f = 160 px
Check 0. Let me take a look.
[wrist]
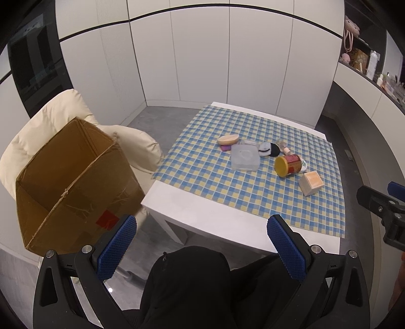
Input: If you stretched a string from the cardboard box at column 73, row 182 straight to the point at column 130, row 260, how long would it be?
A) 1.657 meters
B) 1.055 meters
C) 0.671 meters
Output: C)
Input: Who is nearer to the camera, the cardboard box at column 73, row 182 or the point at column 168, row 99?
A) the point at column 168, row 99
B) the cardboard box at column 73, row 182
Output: B)
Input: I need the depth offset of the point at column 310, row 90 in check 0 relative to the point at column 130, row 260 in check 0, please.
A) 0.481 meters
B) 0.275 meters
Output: B)
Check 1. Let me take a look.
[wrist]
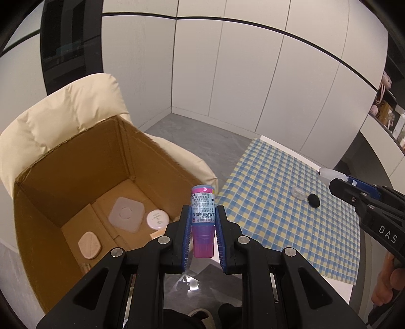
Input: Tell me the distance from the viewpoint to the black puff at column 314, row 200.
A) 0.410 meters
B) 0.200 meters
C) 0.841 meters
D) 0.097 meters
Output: A)
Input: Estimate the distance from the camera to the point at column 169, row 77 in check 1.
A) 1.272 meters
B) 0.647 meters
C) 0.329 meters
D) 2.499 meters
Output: A)
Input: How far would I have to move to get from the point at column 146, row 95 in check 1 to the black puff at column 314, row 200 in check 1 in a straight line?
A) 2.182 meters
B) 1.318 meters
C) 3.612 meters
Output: B)
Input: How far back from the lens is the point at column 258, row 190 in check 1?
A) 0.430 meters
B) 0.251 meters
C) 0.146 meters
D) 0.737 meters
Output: A)
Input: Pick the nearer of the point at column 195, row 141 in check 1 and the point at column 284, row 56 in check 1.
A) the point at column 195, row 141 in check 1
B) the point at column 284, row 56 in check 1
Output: B)
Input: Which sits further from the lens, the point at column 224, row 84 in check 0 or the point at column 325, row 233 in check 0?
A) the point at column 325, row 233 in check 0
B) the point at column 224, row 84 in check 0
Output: B)
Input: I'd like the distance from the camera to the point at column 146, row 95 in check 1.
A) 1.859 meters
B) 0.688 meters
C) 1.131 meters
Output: C)
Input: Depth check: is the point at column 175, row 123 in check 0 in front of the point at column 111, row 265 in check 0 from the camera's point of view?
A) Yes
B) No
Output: B)
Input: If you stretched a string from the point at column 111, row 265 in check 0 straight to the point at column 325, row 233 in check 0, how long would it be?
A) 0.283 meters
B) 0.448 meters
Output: B)
